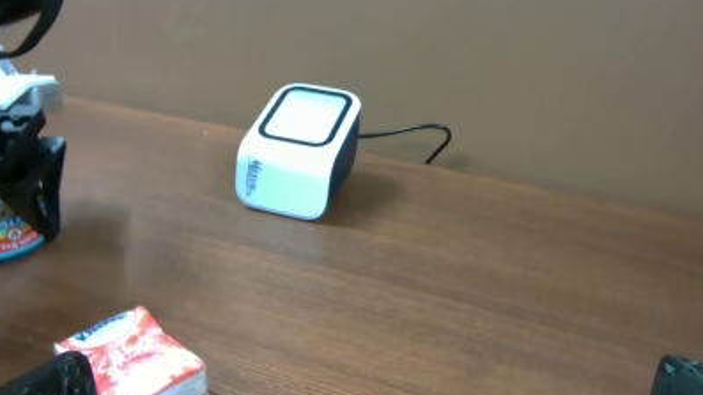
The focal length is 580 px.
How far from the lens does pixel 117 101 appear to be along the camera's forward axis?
0.768 metres

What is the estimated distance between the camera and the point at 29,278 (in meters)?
0.423

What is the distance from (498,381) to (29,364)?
11.14 inches

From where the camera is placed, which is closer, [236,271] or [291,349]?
[291,349]

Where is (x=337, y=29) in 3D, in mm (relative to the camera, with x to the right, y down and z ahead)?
(-15, -185, 625)

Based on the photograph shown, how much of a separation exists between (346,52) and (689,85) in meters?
0.349

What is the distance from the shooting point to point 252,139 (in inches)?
20.40

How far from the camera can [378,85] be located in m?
0.637

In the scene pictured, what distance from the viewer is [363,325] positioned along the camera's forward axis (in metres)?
0.399

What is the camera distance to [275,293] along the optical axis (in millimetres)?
426

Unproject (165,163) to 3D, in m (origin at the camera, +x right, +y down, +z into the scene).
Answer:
(-0.192, -0.036, 0.604)

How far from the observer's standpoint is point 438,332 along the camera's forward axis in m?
0.398

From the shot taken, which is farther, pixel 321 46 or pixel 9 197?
pixel 321 46

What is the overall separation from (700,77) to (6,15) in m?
0.570

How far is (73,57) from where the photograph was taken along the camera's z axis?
0.761 meters

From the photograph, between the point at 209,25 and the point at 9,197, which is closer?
the point at 9,197

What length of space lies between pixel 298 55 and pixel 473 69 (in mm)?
200
